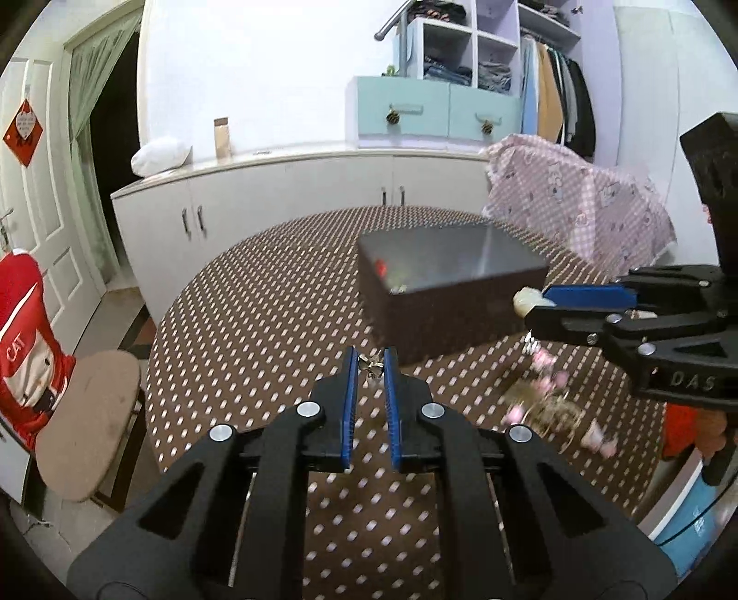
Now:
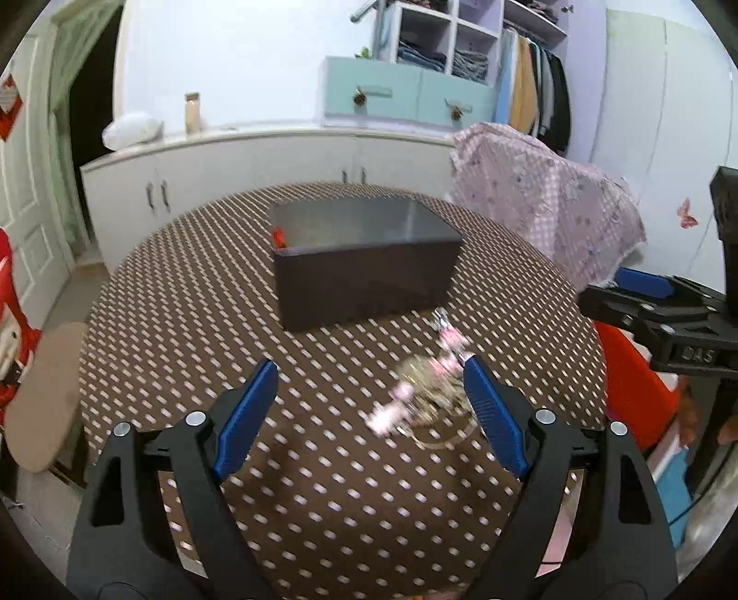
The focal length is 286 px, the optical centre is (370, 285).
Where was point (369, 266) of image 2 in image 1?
[475, 298]
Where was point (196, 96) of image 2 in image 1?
[225, 120]
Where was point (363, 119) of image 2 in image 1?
[396, 138]
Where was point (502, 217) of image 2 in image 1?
[540, 229]
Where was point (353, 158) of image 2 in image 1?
[391, 178]
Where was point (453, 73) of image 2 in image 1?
[479, 86]
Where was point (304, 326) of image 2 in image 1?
[409, 360]
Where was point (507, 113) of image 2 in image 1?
[535, 122]
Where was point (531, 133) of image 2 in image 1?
[559, 141]
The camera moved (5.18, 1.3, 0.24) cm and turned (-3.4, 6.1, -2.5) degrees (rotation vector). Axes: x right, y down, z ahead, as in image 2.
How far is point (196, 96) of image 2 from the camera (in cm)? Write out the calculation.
Same point in image 1: (225, 120)
Lens distortion: too large to triangulate
Depth: about 87.9 cm
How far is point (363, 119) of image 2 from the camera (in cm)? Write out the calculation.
Same point in image 1: (396, 138)
Lens distortion: too large to triangulate
Depth: about 95.6 cm
